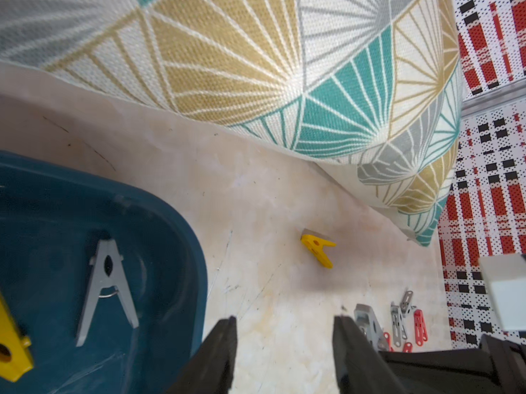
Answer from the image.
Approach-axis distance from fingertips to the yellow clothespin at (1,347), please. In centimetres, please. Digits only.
1
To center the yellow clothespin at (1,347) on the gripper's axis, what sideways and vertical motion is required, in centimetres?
14 to the left; 3 down
